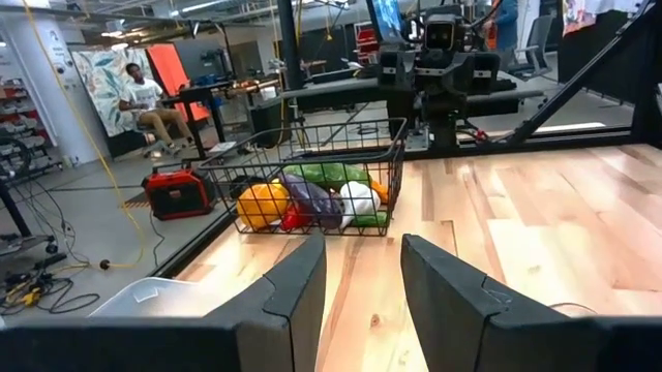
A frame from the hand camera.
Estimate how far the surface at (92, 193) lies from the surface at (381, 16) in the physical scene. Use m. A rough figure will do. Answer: I'd say 4.4 metres.
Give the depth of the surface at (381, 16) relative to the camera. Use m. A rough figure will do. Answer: Approximately 1.0 metres.
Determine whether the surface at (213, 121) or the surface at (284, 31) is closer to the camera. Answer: That's the surface at (284, 31).
